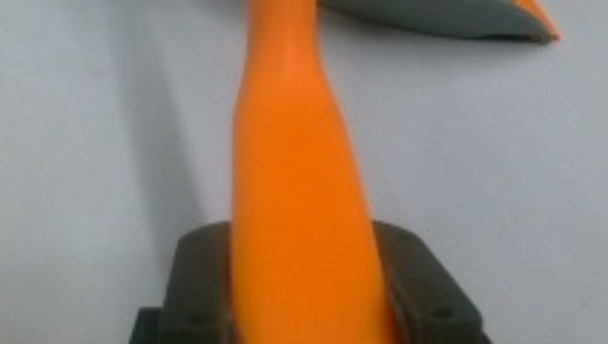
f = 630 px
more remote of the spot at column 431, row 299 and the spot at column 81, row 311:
spot at column 81, row 311
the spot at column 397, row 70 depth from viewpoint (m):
0.250
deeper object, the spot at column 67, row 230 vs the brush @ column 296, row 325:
spot at column 67, row 230
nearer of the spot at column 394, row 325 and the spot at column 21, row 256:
spot at column 394, row 325
